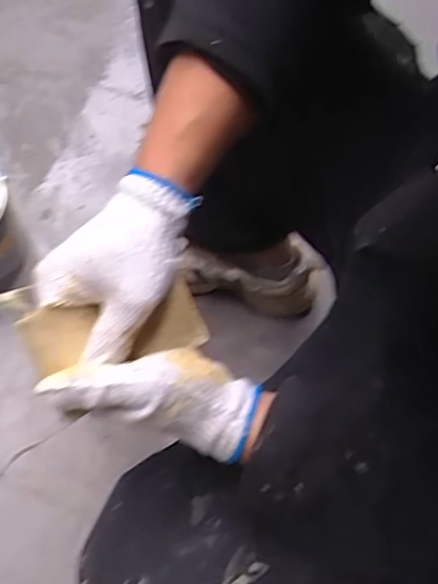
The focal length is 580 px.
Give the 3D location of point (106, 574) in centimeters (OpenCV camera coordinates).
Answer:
(-9.5, 23.3, 48.5)

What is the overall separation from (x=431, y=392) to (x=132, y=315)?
0.737ft

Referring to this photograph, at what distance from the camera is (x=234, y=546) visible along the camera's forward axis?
0.451 m

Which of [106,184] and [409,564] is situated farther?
[106,184]

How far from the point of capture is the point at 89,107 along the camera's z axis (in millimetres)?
910

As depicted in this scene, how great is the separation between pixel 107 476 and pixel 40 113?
59.3 cm

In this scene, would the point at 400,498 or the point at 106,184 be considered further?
the point at 106,184

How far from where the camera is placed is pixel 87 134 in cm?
90.5

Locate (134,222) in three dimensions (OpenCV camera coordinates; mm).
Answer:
(-56, -46, 374)

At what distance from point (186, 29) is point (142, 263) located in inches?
6.32

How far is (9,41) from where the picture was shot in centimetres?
95.8

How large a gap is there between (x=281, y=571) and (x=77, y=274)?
0.262 meters

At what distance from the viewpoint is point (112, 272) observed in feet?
1.170

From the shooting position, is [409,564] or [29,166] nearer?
[409,564]

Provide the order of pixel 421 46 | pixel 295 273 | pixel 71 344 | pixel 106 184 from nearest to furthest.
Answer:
pixel 71 344, pixel 421 46, pixel 295 273, pixel 106 184

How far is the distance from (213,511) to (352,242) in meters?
0.247

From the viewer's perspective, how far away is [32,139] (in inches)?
36.02

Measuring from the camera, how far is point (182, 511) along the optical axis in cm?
47.7

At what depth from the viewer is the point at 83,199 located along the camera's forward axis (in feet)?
2.842

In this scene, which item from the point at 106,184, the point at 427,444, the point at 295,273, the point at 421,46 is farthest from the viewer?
the point at 106,184

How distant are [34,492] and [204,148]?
1.733ft

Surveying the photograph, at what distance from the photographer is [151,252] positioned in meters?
0.370

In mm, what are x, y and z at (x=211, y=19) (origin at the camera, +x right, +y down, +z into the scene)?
(-5, -181, 377)
